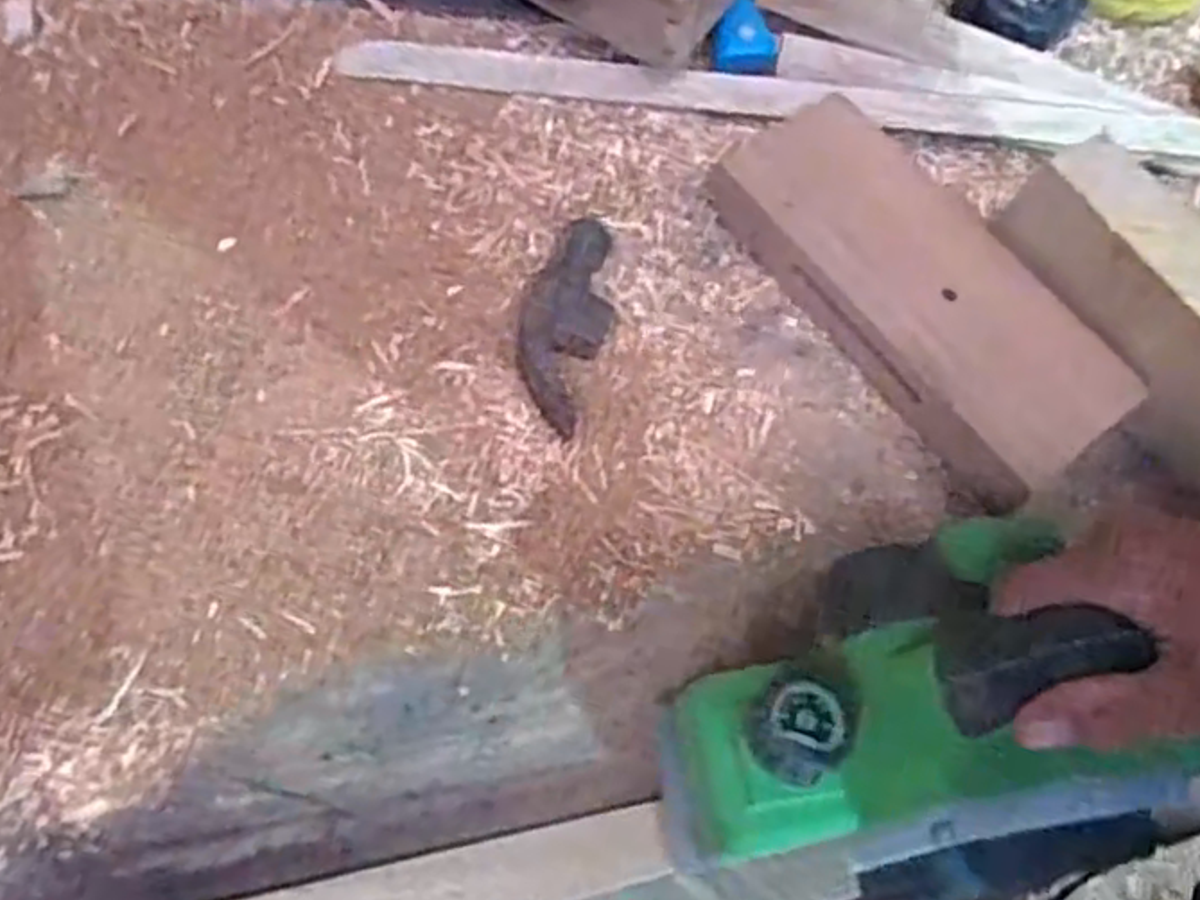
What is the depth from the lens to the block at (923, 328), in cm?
61.5
